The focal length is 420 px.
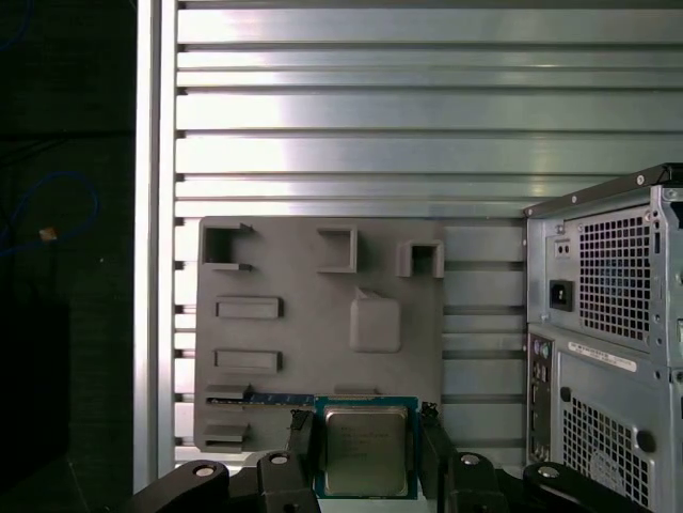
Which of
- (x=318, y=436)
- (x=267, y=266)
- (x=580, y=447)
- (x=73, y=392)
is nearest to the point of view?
(x=318, y=436)

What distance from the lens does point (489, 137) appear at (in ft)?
1.246

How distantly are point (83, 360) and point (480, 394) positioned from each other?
4.000 ft

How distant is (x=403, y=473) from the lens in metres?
0.148

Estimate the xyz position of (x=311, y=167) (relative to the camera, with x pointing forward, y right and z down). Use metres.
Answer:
(0.382, -0.028, -0.085)

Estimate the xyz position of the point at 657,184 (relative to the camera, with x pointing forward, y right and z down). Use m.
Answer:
(0.214, 0.162, -0.040)

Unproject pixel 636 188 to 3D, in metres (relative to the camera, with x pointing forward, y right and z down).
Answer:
(0.228, 0.161, -0.040)

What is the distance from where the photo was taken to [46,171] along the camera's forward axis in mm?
1228

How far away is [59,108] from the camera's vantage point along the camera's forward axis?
1234mm

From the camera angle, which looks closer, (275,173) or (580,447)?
(580,447)

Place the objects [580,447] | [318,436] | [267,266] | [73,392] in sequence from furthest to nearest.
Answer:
[73,392]
[267,266]
[580,447]
[318,436]

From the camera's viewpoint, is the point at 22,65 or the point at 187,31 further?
the point at 22,65

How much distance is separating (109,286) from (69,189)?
1.017 ft

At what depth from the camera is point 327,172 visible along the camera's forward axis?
381 mm

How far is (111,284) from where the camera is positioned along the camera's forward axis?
121.8 cm

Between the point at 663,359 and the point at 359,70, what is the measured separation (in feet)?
1.042

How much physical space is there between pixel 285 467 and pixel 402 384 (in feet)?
0.925

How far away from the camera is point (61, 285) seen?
47.99 inches

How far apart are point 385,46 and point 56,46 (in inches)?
51.60

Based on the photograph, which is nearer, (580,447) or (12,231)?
(580,447)

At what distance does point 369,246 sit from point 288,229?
0.241 ft

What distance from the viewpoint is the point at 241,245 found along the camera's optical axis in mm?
376

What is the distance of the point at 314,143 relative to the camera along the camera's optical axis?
0.382 m
